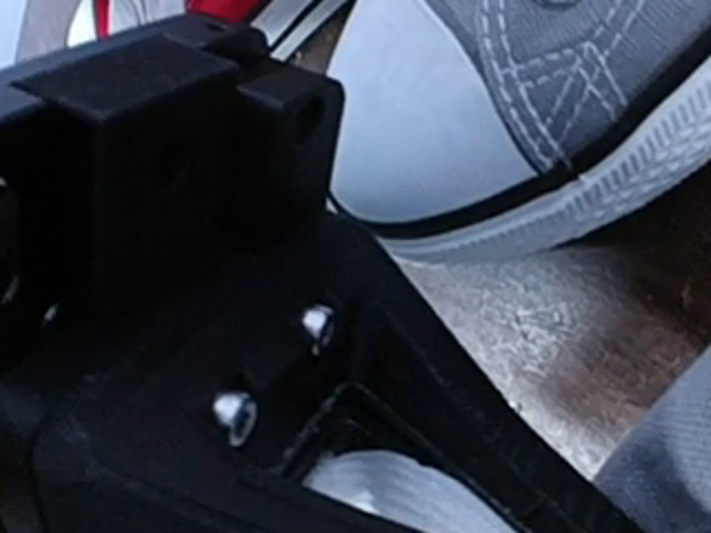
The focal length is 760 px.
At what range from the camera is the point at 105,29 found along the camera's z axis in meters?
0.28

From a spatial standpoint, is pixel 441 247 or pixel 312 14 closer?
pixel 441 247

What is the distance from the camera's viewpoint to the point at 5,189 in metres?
0.08

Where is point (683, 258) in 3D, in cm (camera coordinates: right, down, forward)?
(6.4, -0.2, 13.9)

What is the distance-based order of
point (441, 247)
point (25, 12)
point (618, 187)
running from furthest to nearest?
point (25, 12) > point (441, 247) > point (618, 187)

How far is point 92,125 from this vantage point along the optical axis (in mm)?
78

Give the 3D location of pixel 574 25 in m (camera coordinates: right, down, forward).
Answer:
(0.033, -0.038, 0.111)

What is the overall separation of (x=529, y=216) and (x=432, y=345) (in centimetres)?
4.1

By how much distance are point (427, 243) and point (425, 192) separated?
1.2 cm

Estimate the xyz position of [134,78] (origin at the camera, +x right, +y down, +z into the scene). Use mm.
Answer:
(-27, -23, 87)

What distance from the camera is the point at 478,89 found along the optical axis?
0.411 ft

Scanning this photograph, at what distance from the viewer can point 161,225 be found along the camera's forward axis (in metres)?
0.09

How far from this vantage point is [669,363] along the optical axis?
0.465 feet

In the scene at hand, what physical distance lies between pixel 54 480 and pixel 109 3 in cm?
24.8

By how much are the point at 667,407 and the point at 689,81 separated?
54 mm

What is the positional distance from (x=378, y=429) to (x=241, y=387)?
0.103 feet

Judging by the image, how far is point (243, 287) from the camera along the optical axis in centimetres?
10.1

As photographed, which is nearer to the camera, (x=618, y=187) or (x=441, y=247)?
(x=618, y=187)

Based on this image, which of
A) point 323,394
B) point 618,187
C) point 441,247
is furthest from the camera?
point 441,247

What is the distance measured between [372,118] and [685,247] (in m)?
0.07

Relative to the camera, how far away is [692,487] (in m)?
0.09

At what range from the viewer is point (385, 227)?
0.15m
